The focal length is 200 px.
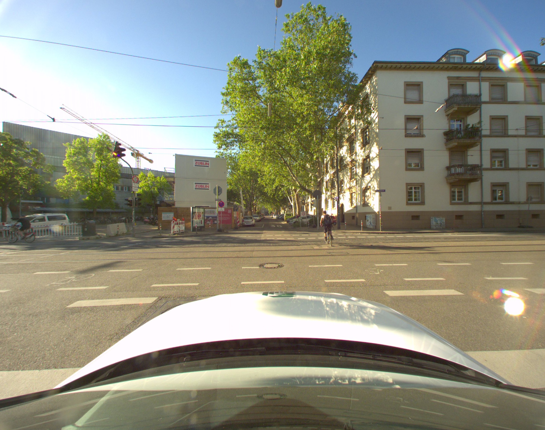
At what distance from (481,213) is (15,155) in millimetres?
45595

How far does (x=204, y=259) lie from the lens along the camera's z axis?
24.1 feet

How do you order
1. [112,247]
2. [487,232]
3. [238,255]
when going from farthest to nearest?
[487,232] > [112,247] > [238,255]

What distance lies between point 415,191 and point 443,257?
18790 mm

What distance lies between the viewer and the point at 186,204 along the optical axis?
24.5 metres

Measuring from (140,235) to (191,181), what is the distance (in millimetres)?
9173

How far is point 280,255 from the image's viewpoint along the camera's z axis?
25.9ft

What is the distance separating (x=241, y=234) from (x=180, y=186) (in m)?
11.8

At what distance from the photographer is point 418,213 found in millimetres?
18949

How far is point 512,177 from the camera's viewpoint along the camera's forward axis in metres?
19.4

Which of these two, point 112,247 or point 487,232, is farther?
point 487,232

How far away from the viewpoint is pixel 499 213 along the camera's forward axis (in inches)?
759

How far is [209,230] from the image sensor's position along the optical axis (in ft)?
72.3

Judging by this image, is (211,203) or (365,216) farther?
(211,203)

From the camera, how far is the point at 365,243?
1056cm

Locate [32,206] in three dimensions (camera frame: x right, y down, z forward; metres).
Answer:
(-45.57, -1.28, 38.04)

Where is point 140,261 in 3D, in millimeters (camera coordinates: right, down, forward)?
(-4749, 1640, 7157)

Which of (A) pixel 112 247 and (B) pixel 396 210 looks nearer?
(A) pixel 112 247

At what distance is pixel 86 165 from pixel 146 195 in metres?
15.7

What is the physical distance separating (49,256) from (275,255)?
30.4 ft

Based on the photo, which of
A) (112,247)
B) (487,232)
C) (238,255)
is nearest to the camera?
(238,255)

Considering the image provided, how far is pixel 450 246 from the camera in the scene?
30.7 ft

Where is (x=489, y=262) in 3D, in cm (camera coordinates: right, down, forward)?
(676, 151, 646)
